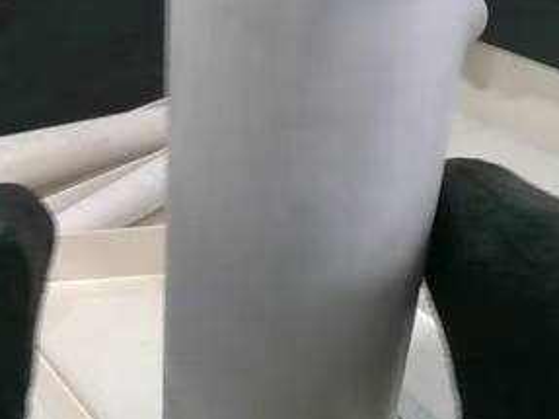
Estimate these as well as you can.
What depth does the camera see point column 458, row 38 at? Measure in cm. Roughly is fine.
Maybe 8 cm.
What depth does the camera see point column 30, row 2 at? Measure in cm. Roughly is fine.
Maybe 74 cm.
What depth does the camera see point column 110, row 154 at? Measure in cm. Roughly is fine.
Maybe 45 cm.
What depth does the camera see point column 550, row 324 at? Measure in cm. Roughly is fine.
Maybe 7 cm.
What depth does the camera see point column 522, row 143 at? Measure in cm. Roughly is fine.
Maybe 56 cm.
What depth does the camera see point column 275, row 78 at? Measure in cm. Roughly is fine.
Maybe 7 cm.
